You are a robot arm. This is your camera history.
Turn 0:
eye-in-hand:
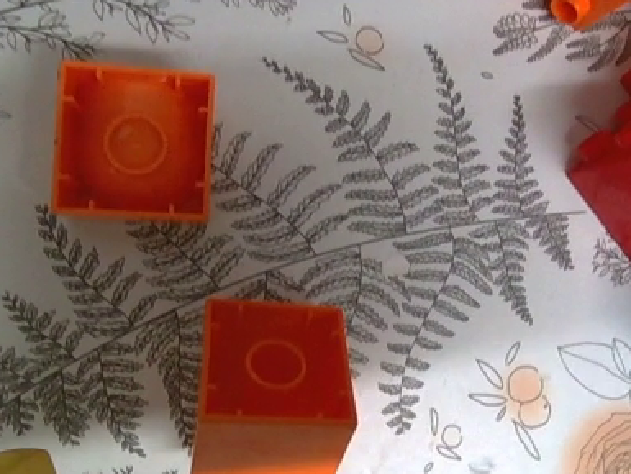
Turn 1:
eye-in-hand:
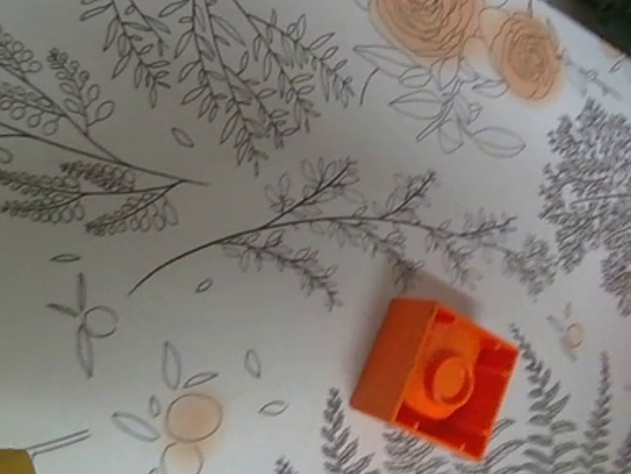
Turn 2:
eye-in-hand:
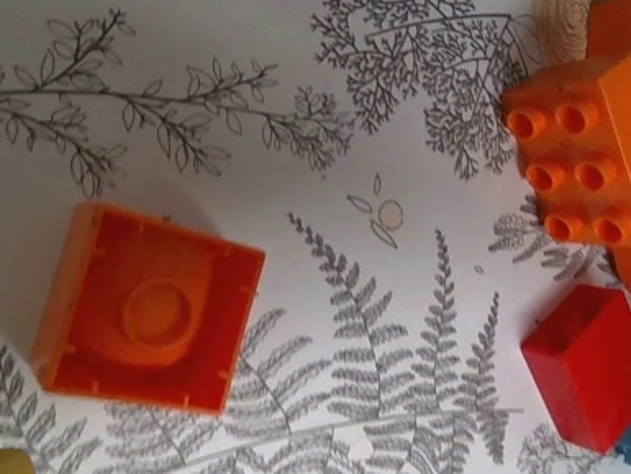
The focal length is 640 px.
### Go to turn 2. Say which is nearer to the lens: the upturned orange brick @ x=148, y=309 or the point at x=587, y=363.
the upturned orange brick @ x=148, y=309

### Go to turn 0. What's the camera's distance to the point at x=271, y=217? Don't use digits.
sixteen centimetres

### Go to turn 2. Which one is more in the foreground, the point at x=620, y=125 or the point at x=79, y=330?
the point at x=79, y=330

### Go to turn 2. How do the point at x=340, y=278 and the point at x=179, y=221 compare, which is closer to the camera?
the point at x=179, y=221

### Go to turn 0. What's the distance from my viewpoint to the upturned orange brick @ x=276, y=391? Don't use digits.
thirteen centimetres

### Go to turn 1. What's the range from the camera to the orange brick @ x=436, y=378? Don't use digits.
sixteen centimetres

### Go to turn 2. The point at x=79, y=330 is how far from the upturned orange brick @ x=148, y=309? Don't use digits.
one centimetre

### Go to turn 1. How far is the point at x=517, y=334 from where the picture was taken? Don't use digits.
nineteen centimetres

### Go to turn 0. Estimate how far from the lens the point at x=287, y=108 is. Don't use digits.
sixteen centimetres

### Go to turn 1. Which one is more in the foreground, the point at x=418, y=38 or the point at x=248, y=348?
the point at x=248, y=348

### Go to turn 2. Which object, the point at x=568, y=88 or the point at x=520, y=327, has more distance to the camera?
the point at x=520, y=327

